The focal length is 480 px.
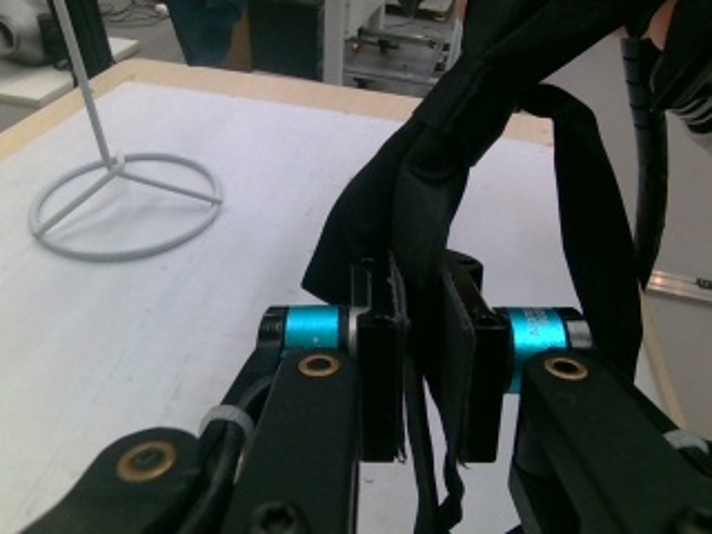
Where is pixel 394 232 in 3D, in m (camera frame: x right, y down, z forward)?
(0.007, -0.006, 0.090)

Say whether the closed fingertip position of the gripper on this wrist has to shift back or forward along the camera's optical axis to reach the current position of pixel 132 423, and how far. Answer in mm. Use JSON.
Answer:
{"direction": "forward", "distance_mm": 129}

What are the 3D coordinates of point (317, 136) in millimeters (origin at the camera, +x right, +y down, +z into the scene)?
(-38, -127, 472)

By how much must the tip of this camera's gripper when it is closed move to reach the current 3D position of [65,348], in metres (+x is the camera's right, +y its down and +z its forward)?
(-0.175, 0.038, 0.160)

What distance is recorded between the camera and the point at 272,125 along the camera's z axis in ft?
1.59

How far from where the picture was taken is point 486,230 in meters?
0.38

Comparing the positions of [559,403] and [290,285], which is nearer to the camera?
[559,403]

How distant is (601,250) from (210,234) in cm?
30.2

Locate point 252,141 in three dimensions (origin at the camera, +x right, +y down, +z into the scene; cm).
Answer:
(-9.8, -11.9, 45.9)

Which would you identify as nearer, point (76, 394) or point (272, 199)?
point (76, 394)

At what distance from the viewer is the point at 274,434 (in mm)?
58

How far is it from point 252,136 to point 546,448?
0.45m

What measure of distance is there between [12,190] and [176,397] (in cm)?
24.9

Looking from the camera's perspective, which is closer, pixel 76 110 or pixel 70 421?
pixel 70 421

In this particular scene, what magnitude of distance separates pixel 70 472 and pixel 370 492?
0.14 m

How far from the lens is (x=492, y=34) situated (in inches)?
3.44

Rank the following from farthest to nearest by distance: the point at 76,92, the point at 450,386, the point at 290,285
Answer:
the point at 76,92 > the point at 290,285 > the point at 450,386

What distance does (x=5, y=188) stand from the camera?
0.38 metres

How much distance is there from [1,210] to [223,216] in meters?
0.16

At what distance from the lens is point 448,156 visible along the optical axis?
89 millimetres

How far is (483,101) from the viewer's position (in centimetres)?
8.9

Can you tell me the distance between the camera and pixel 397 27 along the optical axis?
2.73 metres

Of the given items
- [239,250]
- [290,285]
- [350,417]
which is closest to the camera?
[350,417]

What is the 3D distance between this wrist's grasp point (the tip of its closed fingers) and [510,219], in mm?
308

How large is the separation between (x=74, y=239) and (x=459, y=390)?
1.113 feet

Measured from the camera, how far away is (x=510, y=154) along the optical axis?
1.565 feet

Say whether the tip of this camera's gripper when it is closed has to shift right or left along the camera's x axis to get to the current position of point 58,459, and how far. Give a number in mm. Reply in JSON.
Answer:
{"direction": "left", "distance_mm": 151}
